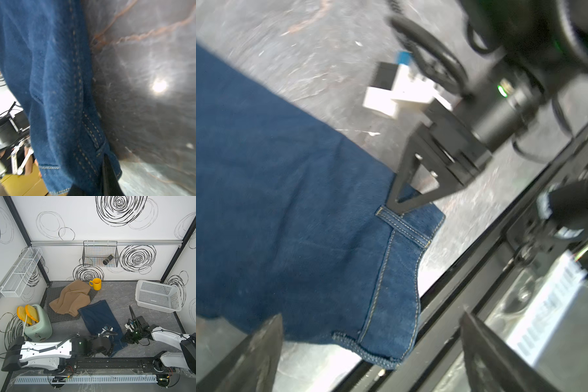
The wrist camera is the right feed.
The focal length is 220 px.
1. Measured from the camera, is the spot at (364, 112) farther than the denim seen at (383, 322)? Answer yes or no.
Yes
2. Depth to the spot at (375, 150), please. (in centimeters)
Roughly 28.4cm from the viewpoint.
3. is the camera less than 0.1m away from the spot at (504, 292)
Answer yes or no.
No
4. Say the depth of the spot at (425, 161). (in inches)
8.1in, roughly.
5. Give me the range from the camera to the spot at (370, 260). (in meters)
That's 0.207m.
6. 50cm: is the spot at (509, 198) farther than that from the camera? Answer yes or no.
No
